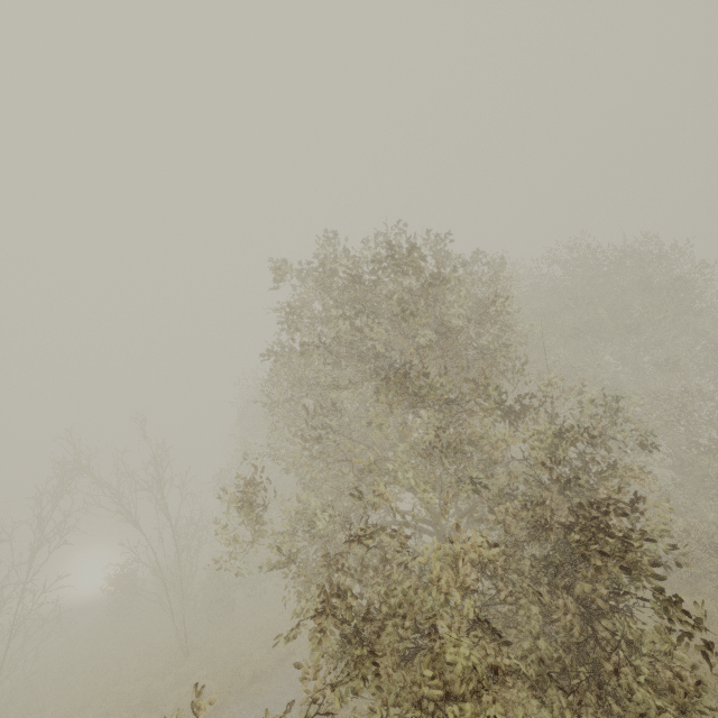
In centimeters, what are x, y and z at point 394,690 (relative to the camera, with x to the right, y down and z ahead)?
(42, 395, 428)

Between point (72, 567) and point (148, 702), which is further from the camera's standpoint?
point (72, 567)

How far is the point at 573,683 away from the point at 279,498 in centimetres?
1844

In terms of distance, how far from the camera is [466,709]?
3.42 metres

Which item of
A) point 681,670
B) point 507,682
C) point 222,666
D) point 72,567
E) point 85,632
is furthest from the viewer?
point 72,567

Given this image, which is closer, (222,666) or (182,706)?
(182,706)

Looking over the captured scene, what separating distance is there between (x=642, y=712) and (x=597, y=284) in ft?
60.3

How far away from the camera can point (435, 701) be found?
13.6ft

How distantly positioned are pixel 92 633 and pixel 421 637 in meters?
26.2

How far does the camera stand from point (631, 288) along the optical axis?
1731cm

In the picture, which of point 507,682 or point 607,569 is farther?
point 607,569

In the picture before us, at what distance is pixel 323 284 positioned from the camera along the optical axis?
8516mm

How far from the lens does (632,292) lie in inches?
680

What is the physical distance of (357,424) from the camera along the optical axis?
12.8 m

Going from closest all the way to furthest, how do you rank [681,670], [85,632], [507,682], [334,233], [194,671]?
[507,682], [681,670], [334,233], [194,671], [85,632]

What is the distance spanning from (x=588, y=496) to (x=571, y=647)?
8.73ft

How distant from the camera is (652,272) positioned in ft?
55.0

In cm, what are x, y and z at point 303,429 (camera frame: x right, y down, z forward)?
(-153, 193, 990)

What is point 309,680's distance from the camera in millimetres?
4602

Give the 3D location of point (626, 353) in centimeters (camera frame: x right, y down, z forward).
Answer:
(1462, -28, 1961)

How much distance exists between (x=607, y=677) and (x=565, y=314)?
15.6m

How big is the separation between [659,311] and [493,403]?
15.6m
